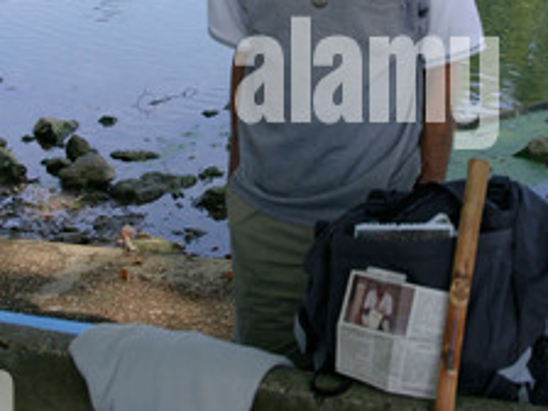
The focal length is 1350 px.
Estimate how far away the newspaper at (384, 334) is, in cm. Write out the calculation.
Edge pixels: (399, 274), (383, 392)
True size ≈ 18.9 cm
Size in the image = √((399 − 383)² + (392 − 274)²) = 119 px
Distance from the camera = focal length × true size / size in the image = 1350 × 18.9 / 119 = 214.4 cm
